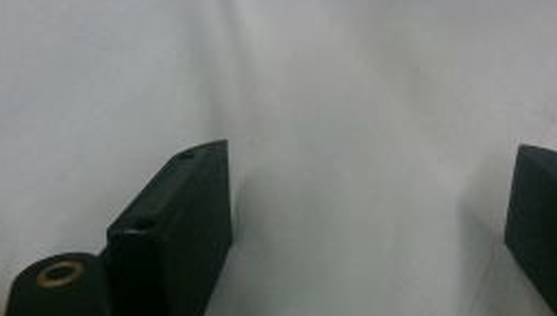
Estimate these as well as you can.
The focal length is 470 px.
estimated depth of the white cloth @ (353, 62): 11.9 cm
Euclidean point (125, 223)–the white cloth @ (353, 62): 7.2 cm
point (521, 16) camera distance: 12.4 cm
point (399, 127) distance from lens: 10.7 cm
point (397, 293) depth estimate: 9.1 cm
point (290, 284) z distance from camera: 9.4 cm
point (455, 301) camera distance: 8.9 cm
